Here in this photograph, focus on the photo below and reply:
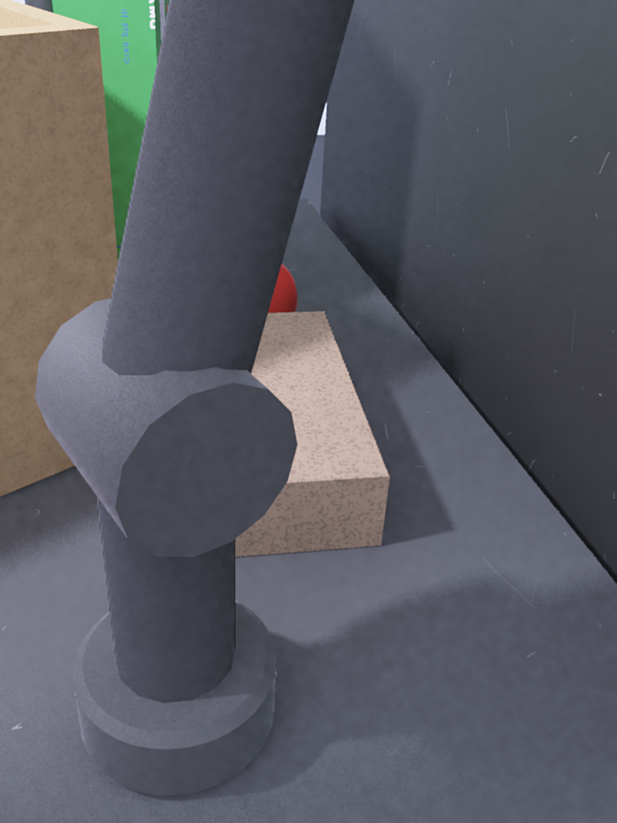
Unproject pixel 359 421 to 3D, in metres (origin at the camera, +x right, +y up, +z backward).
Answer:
(0.026, -0.005, -0.437)

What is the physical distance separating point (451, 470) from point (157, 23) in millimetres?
300

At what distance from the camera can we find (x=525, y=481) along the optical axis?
47.6cm

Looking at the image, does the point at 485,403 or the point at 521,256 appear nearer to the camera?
the point at 521,256

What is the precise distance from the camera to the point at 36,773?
12.29 inches

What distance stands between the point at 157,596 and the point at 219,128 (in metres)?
0.15

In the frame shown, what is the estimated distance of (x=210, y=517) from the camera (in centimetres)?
24.7

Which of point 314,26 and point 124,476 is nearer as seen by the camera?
point 314,26

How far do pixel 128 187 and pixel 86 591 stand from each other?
24.9cm

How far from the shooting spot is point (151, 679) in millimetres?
294

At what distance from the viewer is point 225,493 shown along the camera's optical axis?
0.25m

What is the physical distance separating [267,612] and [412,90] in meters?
0.42

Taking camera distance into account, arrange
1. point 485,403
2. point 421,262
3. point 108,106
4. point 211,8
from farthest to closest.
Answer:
point 421,262 → point 485,403 → point 108,106 → point 211,8

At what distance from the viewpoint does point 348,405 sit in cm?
44.9

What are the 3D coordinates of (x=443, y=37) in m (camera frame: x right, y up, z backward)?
(0.090, 0.251, -0.566)

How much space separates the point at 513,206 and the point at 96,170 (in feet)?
0.81

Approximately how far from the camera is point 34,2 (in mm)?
576

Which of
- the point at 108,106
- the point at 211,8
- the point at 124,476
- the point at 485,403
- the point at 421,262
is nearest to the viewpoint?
the point at 211,8

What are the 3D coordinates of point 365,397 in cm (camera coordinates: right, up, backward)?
(3.7, 0.9, -54.3)

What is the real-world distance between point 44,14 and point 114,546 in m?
0.26

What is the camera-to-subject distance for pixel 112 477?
224mm

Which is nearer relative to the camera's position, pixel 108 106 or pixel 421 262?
pixel 108 106

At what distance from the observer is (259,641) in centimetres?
32.5
